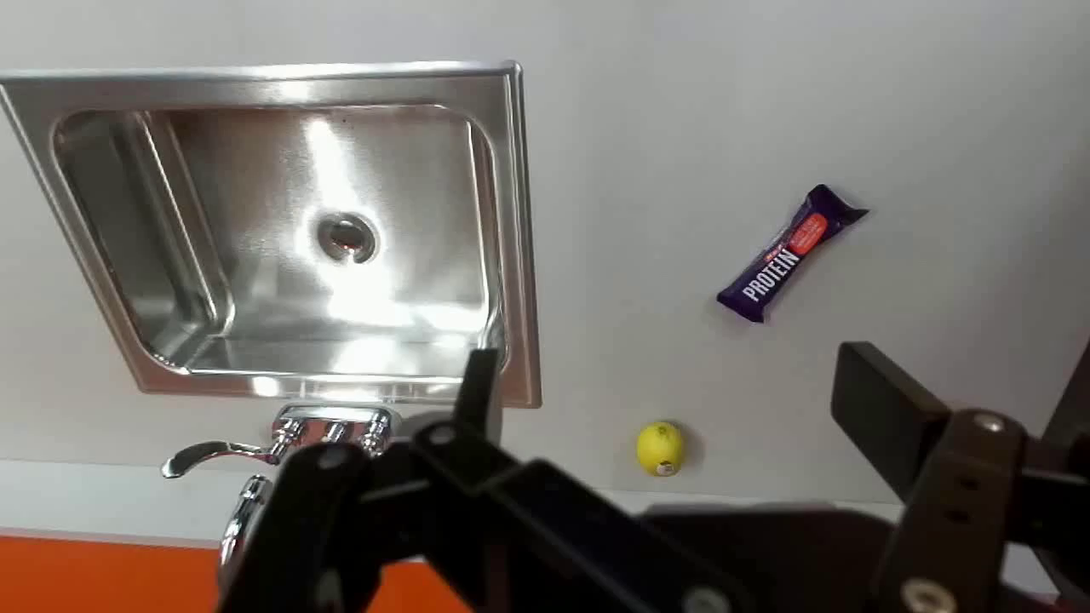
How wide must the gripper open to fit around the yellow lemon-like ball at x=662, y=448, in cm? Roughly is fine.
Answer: 6 centimetres
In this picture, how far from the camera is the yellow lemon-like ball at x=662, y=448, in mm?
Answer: 670 millimetres
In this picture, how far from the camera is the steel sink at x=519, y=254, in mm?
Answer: 597 millimetres
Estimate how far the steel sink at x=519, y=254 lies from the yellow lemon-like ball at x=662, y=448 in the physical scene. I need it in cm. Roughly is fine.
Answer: 26 centimetres
